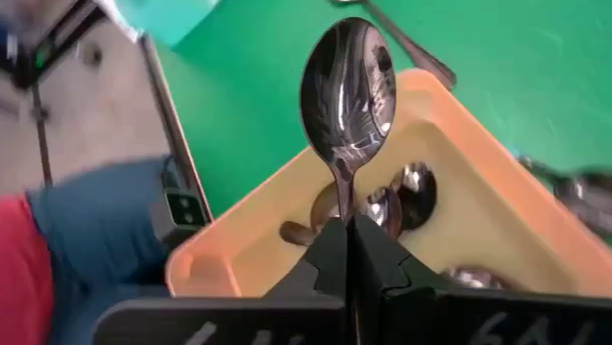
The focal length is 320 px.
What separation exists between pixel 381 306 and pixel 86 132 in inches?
86.22

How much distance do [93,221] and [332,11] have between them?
45.8 centimetres

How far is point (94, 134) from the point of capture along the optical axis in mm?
1800

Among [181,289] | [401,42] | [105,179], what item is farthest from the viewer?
[105,179]

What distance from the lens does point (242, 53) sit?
38.5cm

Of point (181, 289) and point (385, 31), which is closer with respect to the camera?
point (181, 289)

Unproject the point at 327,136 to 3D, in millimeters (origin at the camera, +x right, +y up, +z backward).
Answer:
(7, 11, -101)

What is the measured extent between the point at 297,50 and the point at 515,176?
246mm

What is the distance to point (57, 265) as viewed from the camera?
47.4 centimetres

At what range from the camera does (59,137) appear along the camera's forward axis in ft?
6.332

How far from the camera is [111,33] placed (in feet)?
6.463

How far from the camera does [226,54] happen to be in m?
0.396

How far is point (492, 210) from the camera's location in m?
0.235

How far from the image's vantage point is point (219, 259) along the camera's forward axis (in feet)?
1.012

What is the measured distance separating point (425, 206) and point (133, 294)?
42.4 centimetres

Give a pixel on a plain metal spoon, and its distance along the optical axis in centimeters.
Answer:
(347, 90), 10.2 centimeters

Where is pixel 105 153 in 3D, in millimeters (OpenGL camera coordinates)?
(-1066, 100, -1719)

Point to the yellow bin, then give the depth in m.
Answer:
(465, 195), 0.246 m

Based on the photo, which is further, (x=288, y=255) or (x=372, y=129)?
(x=288, y=255)
